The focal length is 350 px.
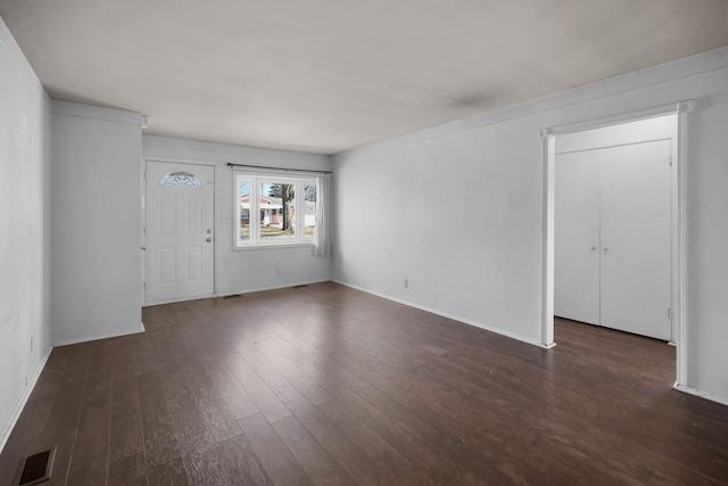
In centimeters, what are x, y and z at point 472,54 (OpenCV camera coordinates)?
(78, -135, 249)

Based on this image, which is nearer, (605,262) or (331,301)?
(605,262)

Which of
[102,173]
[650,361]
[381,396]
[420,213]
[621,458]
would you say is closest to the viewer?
[621,458]

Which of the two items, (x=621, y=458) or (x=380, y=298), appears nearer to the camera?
(x=621, y=458)

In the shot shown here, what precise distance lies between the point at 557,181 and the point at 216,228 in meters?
5.08

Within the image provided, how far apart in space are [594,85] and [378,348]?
10.2ft

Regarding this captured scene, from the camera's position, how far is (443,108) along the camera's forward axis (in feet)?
12.4

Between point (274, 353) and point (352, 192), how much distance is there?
3.62m

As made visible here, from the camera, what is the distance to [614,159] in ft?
13.0

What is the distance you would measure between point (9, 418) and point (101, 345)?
4.87ft

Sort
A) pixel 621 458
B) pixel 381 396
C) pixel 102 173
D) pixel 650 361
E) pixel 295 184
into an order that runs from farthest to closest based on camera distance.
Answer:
pixel 295 184
pixel 102 173
pixel 650 361
pixel 381 396
pixel 621 458

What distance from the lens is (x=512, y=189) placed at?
12.3 ft

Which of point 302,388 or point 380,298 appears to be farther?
point 380,298

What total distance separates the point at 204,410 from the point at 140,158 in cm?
294

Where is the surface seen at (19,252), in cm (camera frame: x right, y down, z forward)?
(-242, 6, 245)

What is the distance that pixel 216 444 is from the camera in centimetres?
202

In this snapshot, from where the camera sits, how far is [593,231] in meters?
4.18

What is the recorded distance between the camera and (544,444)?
2.02 meters

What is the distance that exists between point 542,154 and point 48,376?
484cm

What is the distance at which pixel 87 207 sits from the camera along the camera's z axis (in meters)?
3.66

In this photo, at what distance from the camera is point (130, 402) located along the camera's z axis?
250 cm

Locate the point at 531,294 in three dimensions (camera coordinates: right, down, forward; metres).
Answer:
(1.74, 0.53, 3.61)

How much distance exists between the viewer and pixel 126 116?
3.82 metres
